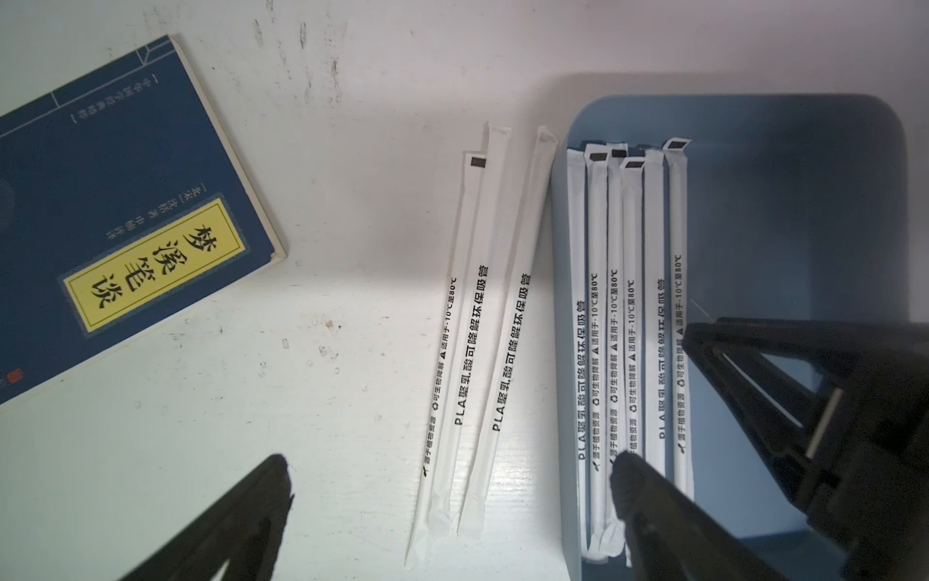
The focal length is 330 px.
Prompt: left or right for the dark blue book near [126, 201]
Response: left

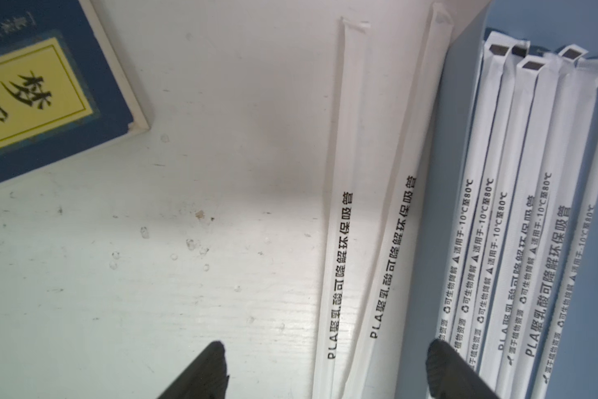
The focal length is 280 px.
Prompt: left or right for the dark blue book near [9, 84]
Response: left

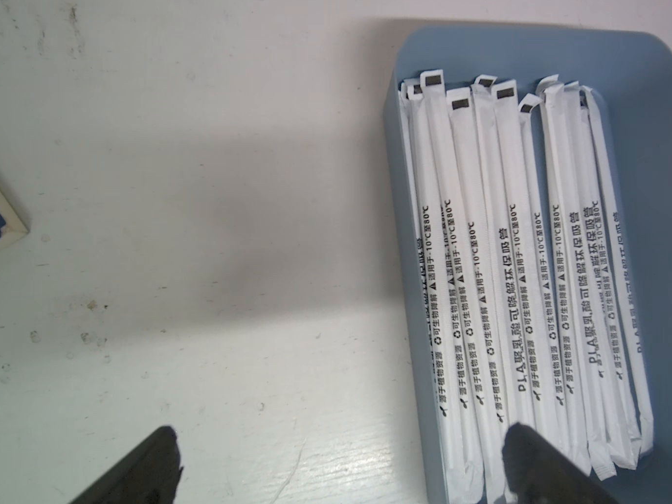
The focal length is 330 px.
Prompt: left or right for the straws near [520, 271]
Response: right

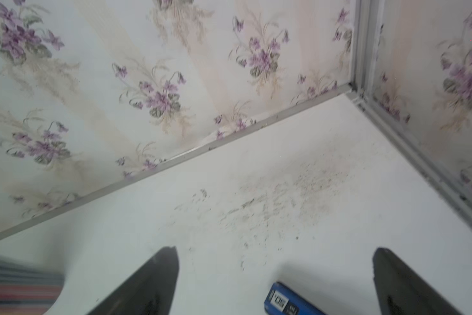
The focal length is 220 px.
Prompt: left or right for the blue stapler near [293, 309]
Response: right

